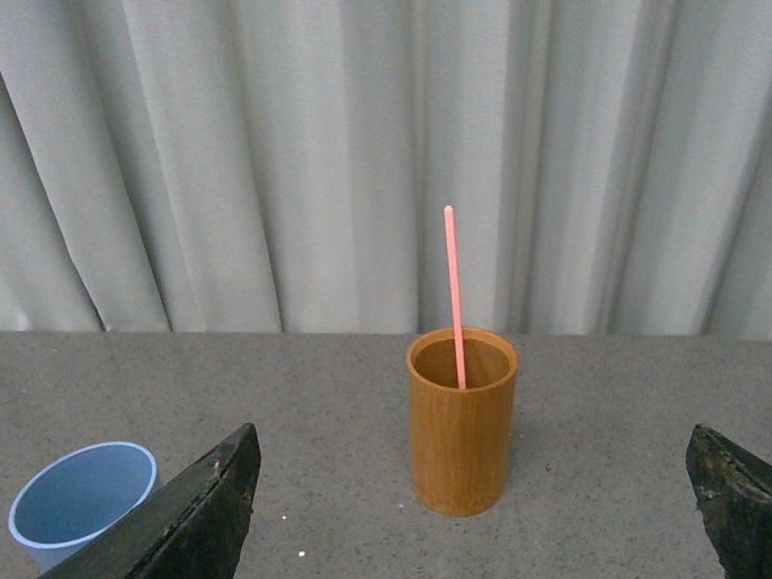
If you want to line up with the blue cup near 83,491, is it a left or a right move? Left.
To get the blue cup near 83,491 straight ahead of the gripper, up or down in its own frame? Down.
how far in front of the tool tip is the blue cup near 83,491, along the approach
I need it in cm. 16.3 cm.
